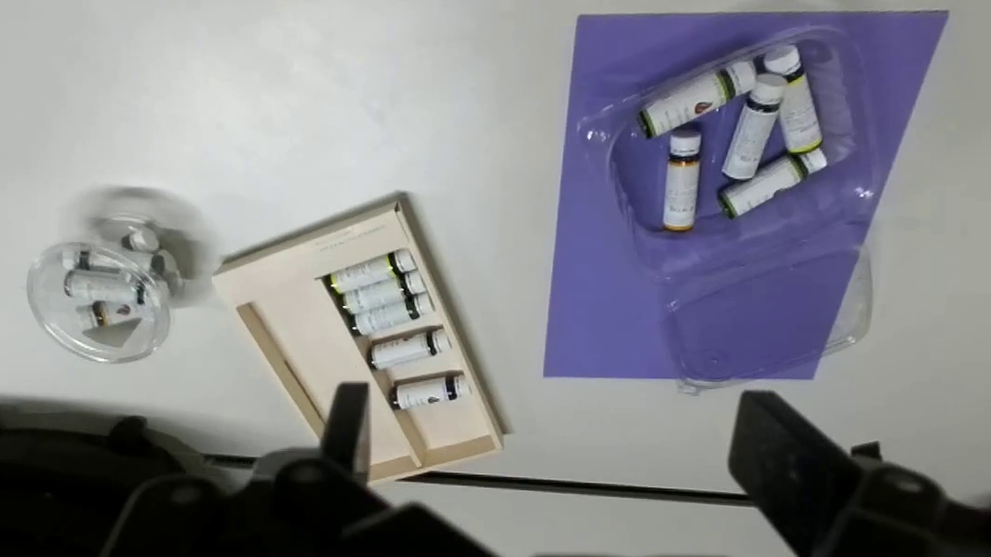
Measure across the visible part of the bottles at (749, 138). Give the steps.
True size ~ 8.0 cm
Opposite edges: (735, 179), (773, 75)
Size in the image = sqrt((773 - 735)**2 + (179 - 75)**2) = 111 px
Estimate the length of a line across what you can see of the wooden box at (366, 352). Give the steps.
True size ~ 19.2 cm
Opposite edges: (283, 387), (456, 315)
Size in the image = sqrt((456 - 283)**2 + (387 - 315)**2) = 187 px
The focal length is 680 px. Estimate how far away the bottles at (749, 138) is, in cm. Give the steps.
Depth = focal length * true size / size in the image = 680 * 8.0 / 111 = 49.0 cm
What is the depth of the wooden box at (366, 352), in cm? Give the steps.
Depth = focal length * true size / size in the image = 680 * 19.2 / 187 = 69.8 cm
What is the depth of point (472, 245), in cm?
60.2
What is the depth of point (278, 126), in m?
0.551
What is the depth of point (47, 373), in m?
0.709
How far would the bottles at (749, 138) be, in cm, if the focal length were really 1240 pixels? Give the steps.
Depth = focal length * true size / size in the image = 1240 * 8.0 / 111 = 89.4 cm
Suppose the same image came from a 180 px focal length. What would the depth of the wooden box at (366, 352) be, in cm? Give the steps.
Depth = focal length * true size / size in the image = 180 * 19.2 / 187 = 18.5 cm
